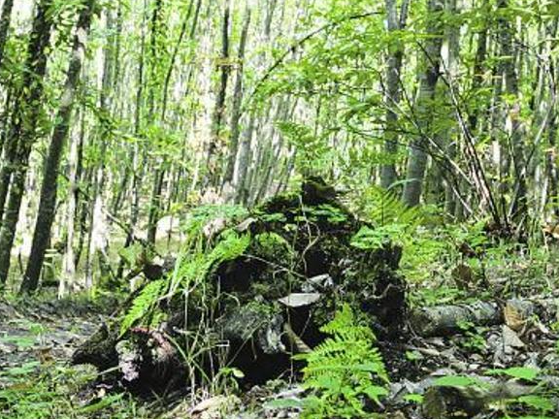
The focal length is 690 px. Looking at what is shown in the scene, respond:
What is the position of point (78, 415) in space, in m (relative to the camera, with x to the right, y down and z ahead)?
(-0.84, 0.86, 2.86)

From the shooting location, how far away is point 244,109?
7.85 m

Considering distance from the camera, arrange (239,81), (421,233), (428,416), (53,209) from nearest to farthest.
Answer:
1. (428,416)
2. (421,233)
3. (53,209)
4. (239,81)

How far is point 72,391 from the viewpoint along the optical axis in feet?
10.4

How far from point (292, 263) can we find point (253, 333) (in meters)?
0.44

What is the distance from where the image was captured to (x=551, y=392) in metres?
2.34

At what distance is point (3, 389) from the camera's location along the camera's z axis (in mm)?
3151

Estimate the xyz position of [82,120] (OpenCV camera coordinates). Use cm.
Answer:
(-296, -134, 1023)

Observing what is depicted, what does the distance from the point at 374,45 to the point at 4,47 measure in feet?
11.9

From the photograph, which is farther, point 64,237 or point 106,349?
point 64,237

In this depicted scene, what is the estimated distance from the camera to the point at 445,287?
4.19 metres

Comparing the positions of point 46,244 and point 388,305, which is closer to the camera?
point 388,305

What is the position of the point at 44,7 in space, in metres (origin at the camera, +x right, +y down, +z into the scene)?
(-2.45, -2.11, 7.05)

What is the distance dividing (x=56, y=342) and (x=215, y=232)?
6.37 feet

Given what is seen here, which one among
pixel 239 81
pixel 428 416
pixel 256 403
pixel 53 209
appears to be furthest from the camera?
pixel 239 81

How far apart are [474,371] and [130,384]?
1.52 m

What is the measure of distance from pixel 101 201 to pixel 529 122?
7.66 meters

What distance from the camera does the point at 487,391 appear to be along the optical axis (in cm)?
218

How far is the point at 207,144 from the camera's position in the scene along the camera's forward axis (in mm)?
10028

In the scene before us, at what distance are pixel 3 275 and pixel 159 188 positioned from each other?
6.70 m

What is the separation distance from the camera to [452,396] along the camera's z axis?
228cm

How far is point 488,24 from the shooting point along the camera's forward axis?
526 cm
